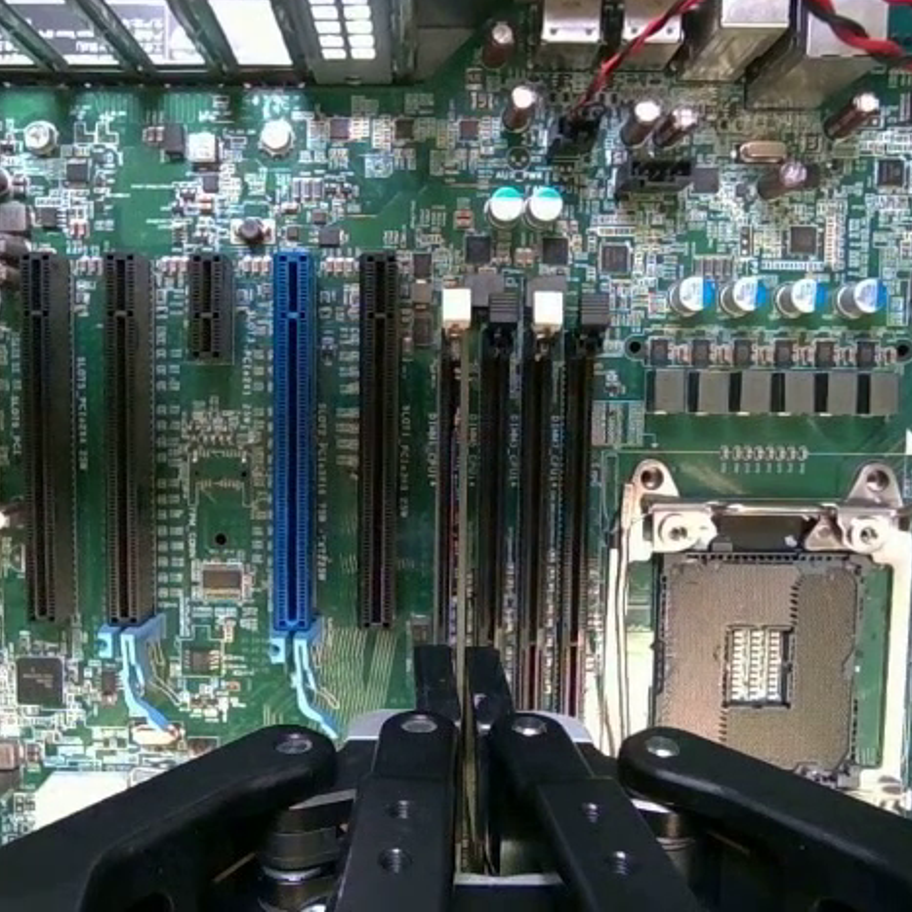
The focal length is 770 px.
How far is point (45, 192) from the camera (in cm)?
19.0
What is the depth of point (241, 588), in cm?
19.5
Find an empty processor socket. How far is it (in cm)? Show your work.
Position in the image: (758, 649)
Edge pixels: (658, 658), (852, 663)
Size in pixels = √((852 - 658)² + (663 - 658)²) = 194 px
Physical size ≈ 4.9 cm
Depth = focal length · physical size / size in pixels = 770 · 4.9 / 194 = 19.4 cm
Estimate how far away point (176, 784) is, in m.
0.094
